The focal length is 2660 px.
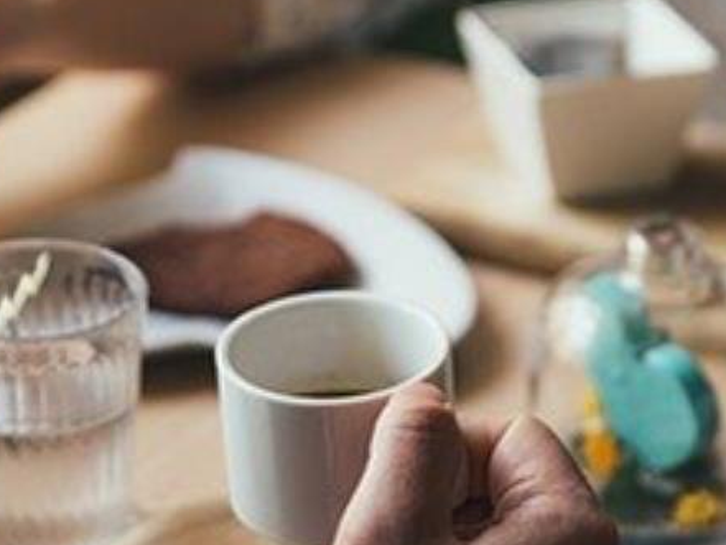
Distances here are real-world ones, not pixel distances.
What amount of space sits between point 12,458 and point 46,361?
0.15 feet

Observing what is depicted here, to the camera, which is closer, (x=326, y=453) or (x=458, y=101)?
(x=326, y=453)

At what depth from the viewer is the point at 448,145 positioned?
1.58 metres

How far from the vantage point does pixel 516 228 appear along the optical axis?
4.80 feet

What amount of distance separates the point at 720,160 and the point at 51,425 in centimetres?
54

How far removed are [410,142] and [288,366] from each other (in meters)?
0.48

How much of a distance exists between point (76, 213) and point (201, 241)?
0.09 m

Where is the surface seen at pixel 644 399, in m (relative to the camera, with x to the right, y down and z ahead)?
(0.13, 0.06, 1.25)

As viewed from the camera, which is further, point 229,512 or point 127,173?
point 127,173

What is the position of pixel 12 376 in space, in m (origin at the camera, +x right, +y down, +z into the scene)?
(-0.15, 0.04, 1.16)

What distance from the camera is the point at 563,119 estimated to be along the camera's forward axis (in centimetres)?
148

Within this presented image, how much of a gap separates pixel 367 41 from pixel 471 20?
31 centimetres

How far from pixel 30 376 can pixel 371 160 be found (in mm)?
453

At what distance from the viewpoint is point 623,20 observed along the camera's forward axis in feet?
5.20

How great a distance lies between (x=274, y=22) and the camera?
1.66m

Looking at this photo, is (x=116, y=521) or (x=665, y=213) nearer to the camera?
(x=116, y=521)

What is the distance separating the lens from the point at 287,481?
3.54ft

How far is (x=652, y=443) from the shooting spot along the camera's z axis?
1252mm

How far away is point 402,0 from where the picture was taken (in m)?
1.75

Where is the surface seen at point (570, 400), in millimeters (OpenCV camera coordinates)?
(102, 63, 1310)

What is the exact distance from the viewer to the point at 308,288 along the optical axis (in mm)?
1367
